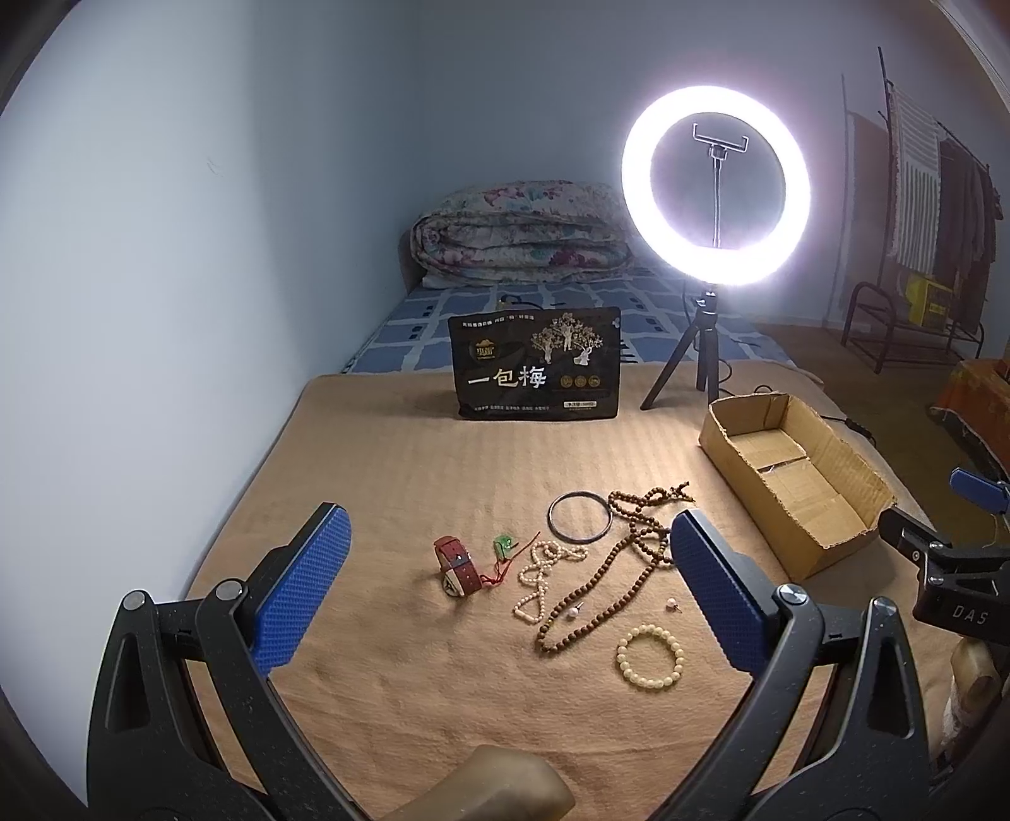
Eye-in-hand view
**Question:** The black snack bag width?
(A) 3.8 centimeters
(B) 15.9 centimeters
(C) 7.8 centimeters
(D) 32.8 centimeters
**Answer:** (B) 15.9 centimeters

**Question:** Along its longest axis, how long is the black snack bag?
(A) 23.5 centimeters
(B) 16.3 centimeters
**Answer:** (A) 23.5 centimeters

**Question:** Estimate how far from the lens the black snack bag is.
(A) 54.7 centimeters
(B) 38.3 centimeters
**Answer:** (A) 54.7 centimeters

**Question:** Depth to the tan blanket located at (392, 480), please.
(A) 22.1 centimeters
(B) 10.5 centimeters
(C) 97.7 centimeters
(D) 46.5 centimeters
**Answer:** (D) 46.5 centimeters

